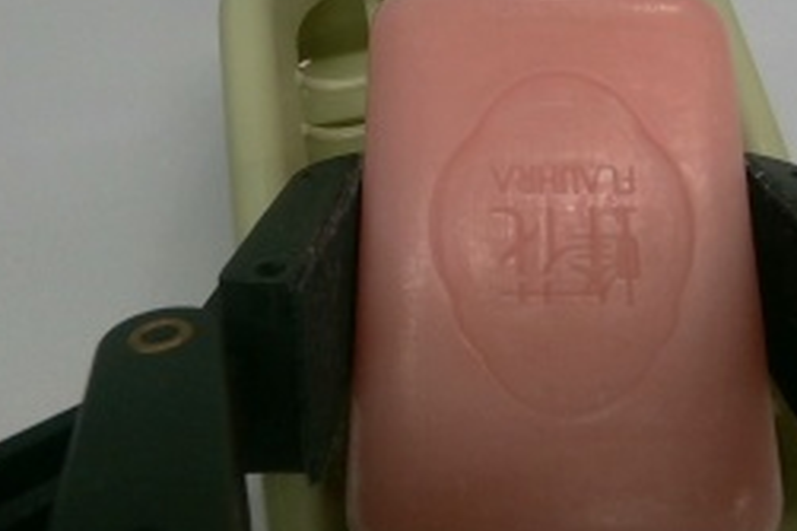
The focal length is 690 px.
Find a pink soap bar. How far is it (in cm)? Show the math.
Pixel: (563, 424)
Edge pixels: (363, 265), (754, 265)
Apparent span = 754 - 363 = 391 px
Actual span: about 4.6 cm
Distance = focal length * actual span / apparent span = 690 * 4.6 / 391 = 8.1 cm
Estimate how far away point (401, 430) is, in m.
0.074
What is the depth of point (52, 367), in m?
0.123
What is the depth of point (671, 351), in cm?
7.7
